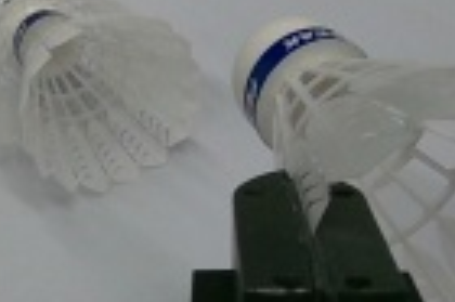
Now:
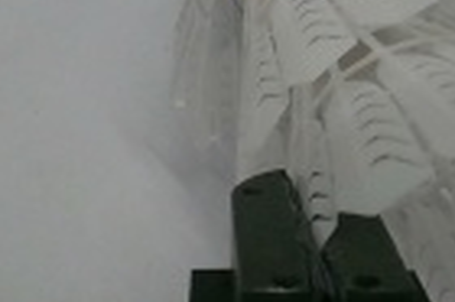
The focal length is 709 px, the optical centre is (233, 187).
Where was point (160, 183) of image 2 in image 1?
out of view
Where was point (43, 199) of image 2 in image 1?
out of view
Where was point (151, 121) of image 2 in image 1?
out of view
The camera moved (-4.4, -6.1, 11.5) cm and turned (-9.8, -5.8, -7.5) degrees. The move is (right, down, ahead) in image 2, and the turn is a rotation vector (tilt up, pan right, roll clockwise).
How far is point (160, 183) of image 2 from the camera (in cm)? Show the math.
Match in image 1: out of view, so can't triangulate
Depth by eye: about 14.2 cm
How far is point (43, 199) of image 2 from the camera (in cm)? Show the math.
Match in image 1: out of view, so can't triangulate
Depth by eye: about 14.0 cm
